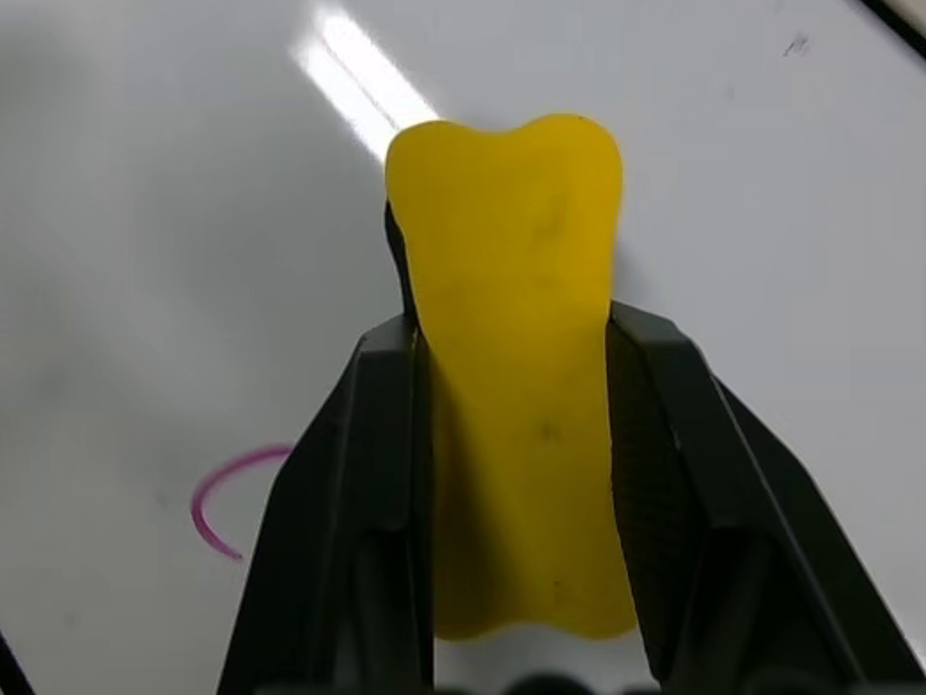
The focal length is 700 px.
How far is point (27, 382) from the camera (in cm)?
13.5
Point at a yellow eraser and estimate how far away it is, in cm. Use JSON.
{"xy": [513, 378], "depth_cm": 9.1}
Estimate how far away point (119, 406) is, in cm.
13.3
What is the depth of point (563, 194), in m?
0.097
